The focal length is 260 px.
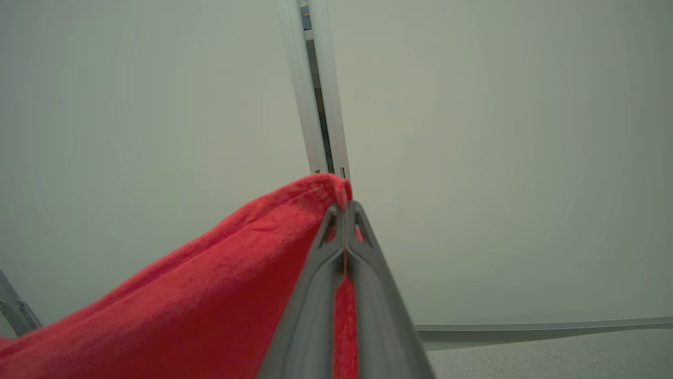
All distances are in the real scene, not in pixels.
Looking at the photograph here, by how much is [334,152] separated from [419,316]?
0.472 meters

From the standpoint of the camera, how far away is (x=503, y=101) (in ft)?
1.518

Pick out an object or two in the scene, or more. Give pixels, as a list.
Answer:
- garment (200,294)

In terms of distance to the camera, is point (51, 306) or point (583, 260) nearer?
point (583, 260)

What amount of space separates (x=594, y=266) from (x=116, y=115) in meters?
1.113

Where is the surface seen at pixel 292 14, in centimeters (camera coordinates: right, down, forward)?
(-7.8, -30.9, 45.5)

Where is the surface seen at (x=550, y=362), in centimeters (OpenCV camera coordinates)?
(22.4, 18.1, 25.8)

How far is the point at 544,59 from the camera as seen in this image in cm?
42.9

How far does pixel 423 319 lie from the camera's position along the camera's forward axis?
2.174 feet

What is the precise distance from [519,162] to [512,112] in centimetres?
10.0

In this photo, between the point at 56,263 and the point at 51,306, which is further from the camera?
the point at 51,306

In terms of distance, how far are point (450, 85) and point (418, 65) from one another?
6.9cm

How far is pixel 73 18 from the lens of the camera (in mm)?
490

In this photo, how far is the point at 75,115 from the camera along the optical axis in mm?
564

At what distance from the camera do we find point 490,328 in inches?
25.57

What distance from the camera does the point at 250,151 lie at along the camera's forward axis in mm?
556

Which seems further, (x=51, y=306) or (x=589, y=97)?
(x=51, y=306)

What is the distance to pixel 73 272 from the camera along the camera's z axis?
721 millimetres
